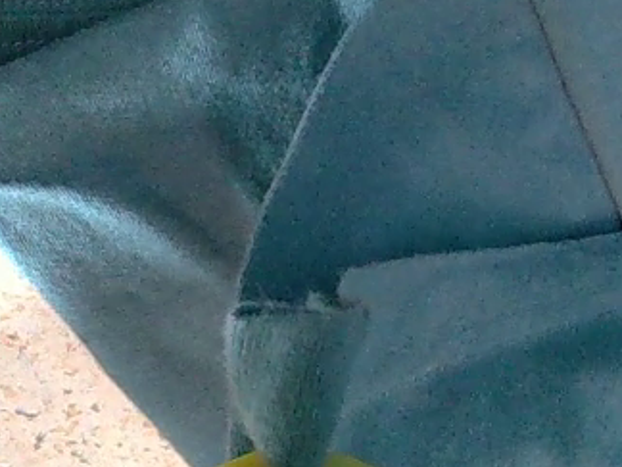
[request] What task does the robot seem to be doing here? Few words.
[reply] handling or folding cloth
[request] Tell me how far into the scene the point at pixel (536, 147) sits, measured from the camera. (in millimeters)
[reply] Close to 195 millimeters.
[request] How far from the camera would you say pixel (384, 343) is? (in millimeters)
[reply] 176 millimeters or so.
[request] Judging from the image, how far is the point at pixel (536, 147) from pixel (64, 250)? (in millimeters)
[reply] It's about 120 millimeters.
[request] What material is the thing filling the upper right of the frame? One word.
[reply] fabric
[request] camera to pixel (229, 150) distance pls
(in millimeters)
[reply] It's about 161 millimeters away.
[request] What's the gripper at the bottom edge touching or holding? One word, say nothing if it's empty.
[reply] cloth
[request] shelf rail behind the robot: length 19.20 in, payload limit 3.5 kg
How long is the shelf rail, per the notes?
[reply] 19.20 in
